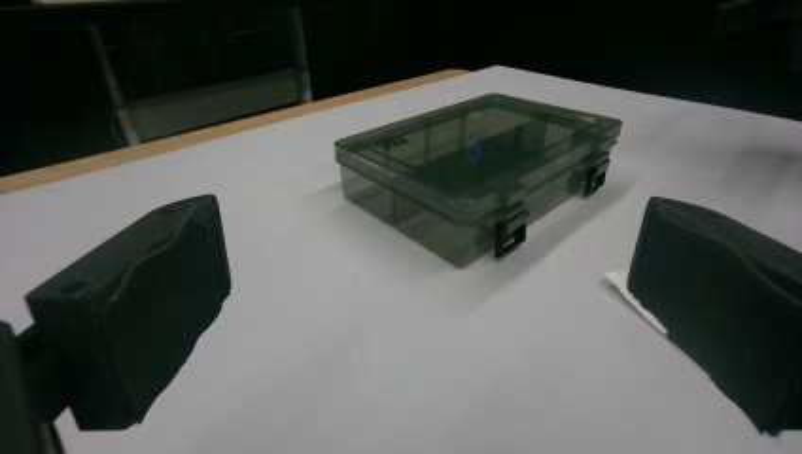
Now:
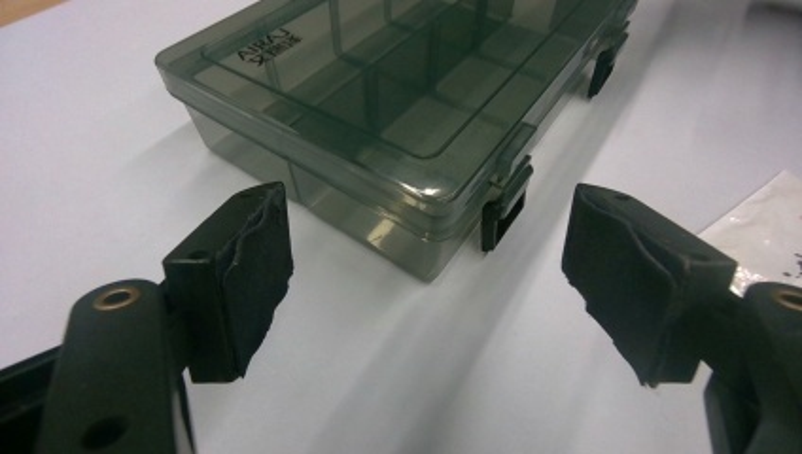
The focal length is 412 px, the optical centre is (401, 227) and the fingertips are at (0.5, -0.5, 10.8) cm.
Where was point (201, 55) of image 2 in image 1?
[358, 144]
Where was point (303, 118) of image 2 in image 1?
[406, 170]
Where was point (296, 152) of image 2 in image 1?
[399, 186]
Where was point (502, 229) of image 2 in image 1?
[508, 248]
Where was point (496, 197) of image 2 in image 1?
[503, 219]
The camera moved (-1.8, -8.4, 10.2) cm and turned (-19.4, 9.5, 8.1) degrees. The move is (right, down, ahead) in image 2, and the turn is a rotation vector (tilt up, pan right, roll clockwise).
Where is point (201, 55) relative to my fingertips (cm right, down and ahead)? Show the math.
In image 1: (358, 144)
Lens distortion: small
With the camera's turn undone = (358, 144) rotated by (19.4, -9.5, -8.1) degrees = (251, -11)
Shift in y = -11 − 55 = -66 px
Pixels from centre = -11 − 227 = -238 px
Depth = (focal length × move down − pixels from centre × move ahead) / shift = (412 × (-8.4) − (-238) × 10.2) / (-66) = (-3460.8 − (-2427.6)) / (-66) = -1033.2 / (-66) = 15.7 cm
Right of the camera = (x − centre x) × depth / focal length = (201 − 401) × 15.7 / 412 = -7.6 cm
Down from the camera = (y − centre y) × depth / focal length = (55 − 227) × 15.7 / 412 = -6.6 cm
Offset = (right, down, depth) − fingertips = (-7.6, -6.6, 15.7) − (0.5, -0.5, 10.8) = (-8.1, -6.1, 4.9) cm
Between the fingers? no
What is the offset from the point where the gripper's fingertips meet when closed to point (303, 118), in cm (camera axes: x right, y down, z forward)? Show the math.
In image 1: (406, 170)
Lens distortion: small
With the camera's turn undone = (406, 170) rotated by (19.4, -9.5, -8.1) degrees = (313, 18)
Shift in y = 18 − 118 = -100 px
Pixels from centre = 18 − 227 = -209 px
Depth = (focal length × move down − pixels from centre × move ahead) / shift = (412 × (-8.4) − (-209) × 10.2) / (-100) = (-3460.8 − (-2131.8)) / (-100) = -1329 / (-100) = 13.3 cm
Right of the camera = (x − centre x) × depth / focal length = (303 − 401) × 13.3 / 412 = -3.2 cm
Down from the camera = (y − centre y) × depth / focal length = (118 − 227) × 13.3 / 412 = -3.5 cm
Offset = (right, down, depth) − fingertips = (-3.2, -3.5, 13.3) − (0.5, -0.5, 10.8) = (-3.7, -3.0, 2.5) cm
Between the fingers? no
